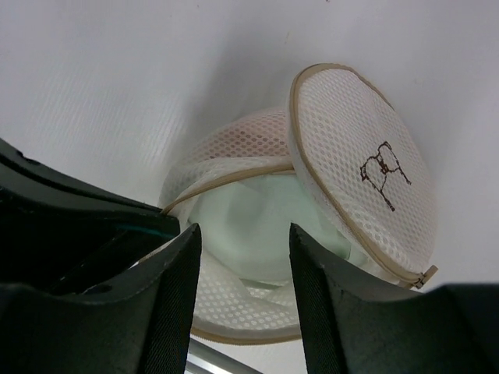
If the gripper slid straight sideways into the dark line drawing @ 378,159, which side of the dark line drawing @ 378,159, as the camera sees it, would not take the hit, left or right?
right
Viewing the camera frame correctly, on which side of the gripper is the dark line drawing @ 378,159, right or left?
right
